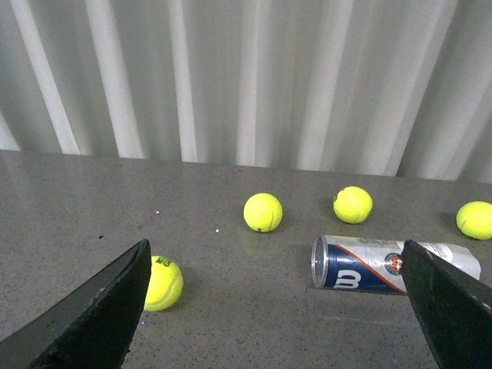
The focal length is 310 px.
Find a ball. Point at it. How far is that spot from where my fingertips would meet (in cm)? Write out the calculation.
Where the fingertips would meet: pixel (272, 253), depth ≈ 10.2 cm
Ball: pixel (473, 218), depth ≈ 53.2 cm
Forward = object depth − fingertip depth = 53.2 − 10.2 = 43.0 cm
Right of the fingertips ≈ 39.1 cm
Down from the fingertips ≈ 3.1 cm
Total distance = √(forward² + right² + down²) = √(43.0² + 39.1² + 3.1²) = 58.2 cm
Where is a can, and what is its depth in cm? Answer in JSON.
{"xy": [346, 263], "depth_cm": 38.7}
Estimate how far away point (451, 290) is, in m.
0.078
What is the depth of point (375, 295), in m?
0.430
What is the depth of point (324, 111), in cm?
65.7
